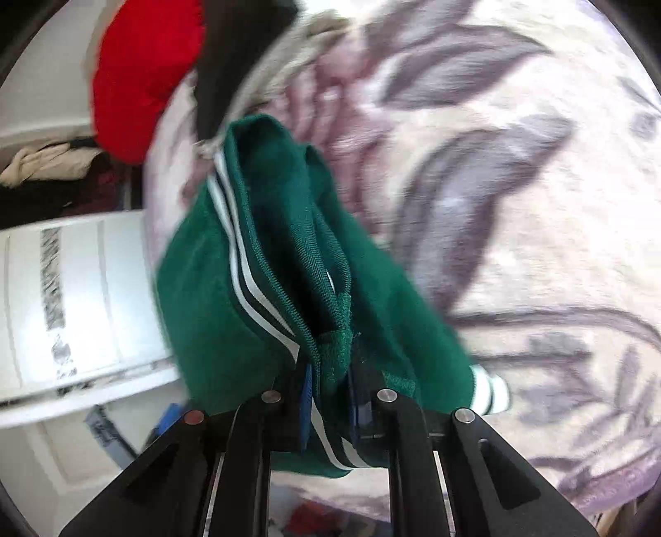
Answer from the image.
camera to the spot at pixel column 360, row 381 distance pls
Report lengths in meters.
0.080
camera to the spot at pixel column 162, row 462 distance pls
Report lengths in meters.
0.042
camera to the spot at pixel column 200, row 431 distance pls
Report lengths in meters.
0.053
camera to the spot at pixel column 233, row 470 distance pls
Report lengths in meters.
0.041
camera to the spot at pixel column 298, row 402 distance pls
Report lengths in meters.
0.069
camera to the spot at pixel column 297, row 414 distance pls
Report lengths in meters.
0.064
